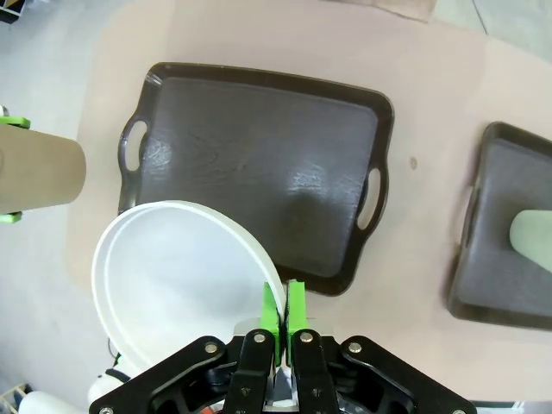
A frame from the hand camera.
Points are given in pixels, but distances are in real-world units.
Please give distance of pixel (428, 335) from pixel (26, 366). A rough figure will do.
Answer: It's about 3023 mm.
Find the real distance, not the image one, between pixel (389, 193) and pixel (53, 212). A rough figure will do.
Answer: My estimate is 1846 mm.
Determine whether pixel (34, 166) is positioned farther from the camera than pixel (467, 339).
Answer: No
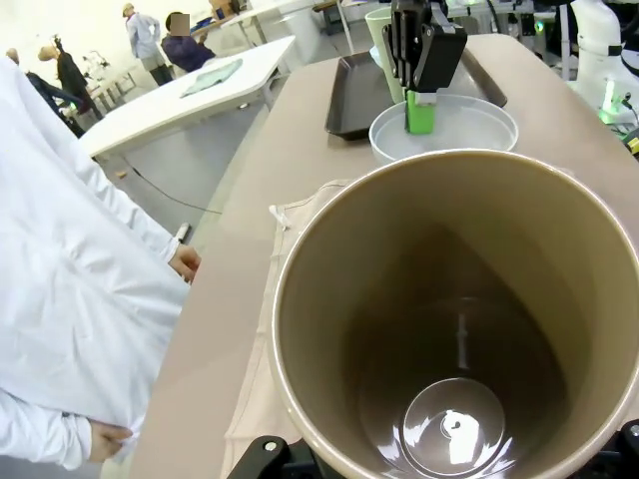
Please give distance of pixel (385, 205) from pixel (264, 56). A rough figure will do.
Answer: It's about 1344 mm.
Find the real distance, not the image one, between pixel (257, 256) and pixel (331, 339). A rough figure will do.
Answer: My estimate is 313 mm.
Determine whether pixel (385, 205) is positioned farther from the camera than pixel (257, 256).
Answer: No
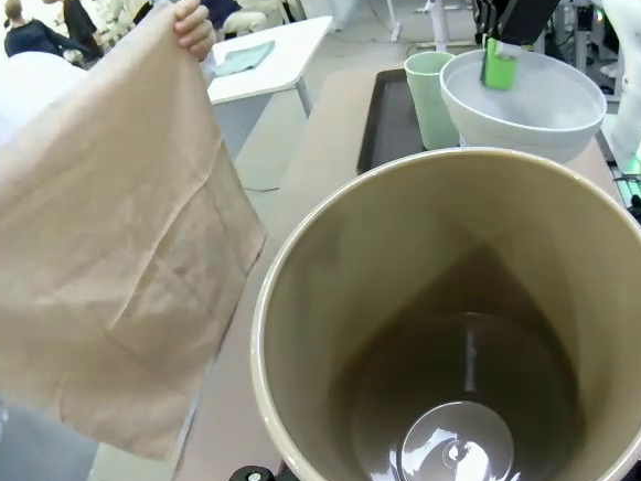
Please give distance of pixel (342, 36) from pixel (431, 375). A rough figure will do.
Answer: It's about 4111 mm.
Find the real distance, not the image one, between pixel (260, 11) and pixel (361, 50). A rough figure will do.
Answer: My estimate is 1154 mm.
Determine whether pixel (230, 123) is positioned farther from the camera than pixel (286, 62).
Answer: Yes
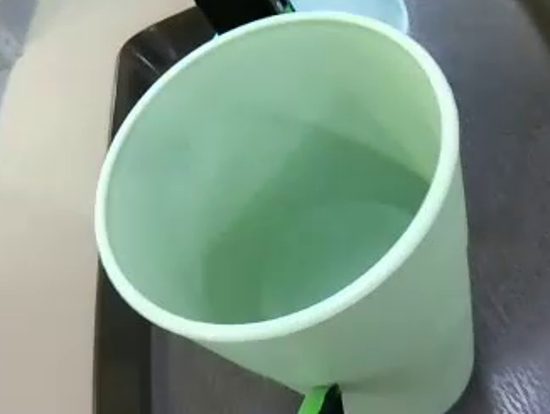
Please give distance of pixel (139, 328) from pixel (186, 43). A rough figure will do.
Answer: It's about 206 mm.
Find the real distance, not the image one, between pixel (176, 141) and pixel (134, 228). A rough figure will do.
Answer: My estimate is 23 mm.
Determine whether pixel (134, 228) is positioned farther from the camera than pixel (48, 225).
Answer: No
